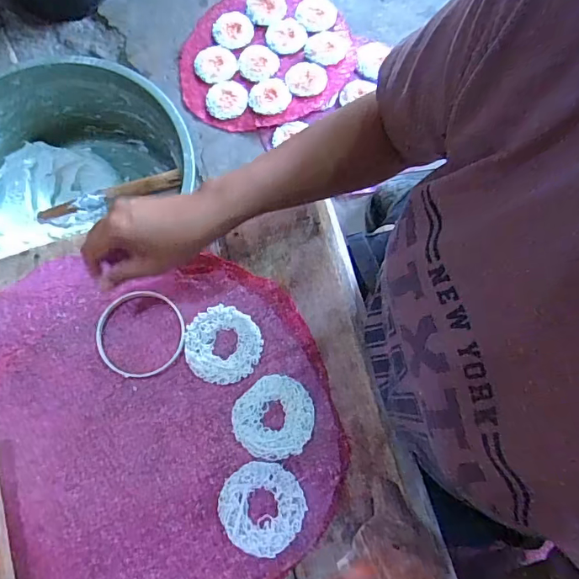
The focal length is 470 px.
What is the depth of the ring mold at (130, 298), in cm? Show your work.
Endpoints: (95, 335), (185, 335)
Actual span ≈ 9.5 cm
Span in pixels = 185 - 95 = 90 px
Distance from the camera = focal length × actual span / span in pixels = 470 × 9.5 / 90 = 49.6 cm
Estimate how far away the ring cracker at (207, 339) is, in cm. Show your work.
Endpoints: (221, 304), (221, 385)
Actual span ≈ 8.5 cm
Span in pixels = 385 - 304 = 81 px
Distance from the camera = focal length × actual span / span in pixels = 470 × 8.5 / 81 = 49.3 cm
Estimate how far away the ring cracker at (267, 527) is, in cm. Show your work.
Endpoints: (263, 461), (263, 558)
Actual span ≈ 9.3 cm
Span in pixels = 558 - 461 = 97 px
Distance from the camera = focal length × actual span / span in pixels = 470 × 9.3 / 97 = 45.1 cm
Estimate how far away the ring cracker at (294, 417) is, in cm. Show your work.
Endpoints: (273, 374), (273, 461)
Actual span ≈ 8.8 cm
Span in pixels = 461 - 374 = 87 px
Distance from the camera = focal length × actual span / span in pixels = 470 × 8.8 / 87 = 47.5 cm
